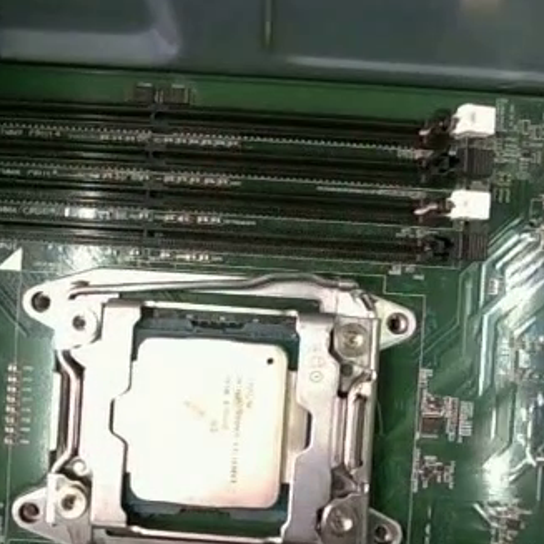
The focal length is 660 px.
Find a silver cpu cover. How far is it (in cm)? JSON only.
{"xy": [217, 393], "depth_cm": 16.7}
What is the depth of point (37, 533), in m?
0.17
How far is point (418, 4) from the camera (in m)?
0.13
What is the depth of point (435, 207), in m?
0.16
